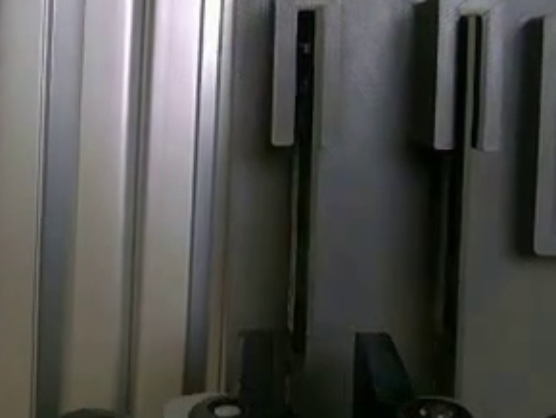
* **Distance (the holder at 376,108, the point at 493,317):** 6.1 cm.
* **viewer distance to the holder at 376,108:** 18.9 cm.
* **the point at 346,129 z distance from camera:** 19.0 cm.
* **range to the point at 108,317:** 20.2 cm.
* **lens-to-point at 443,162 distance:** 19.0 cm.
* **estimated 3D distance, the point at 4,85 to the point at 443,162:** 11.4 cm.
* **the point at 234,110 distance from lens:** 19.2 cm.
